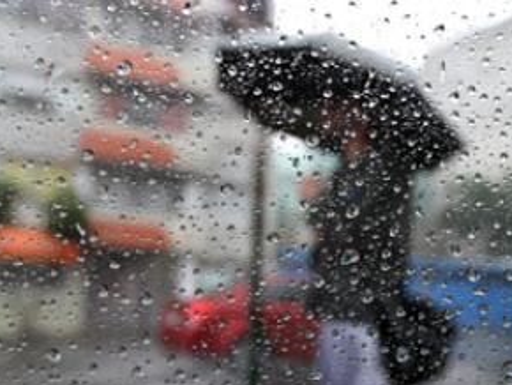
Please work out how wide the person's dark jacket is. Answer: 0.42 m wide.
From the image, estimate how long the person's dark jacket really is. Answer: 0.72 m.
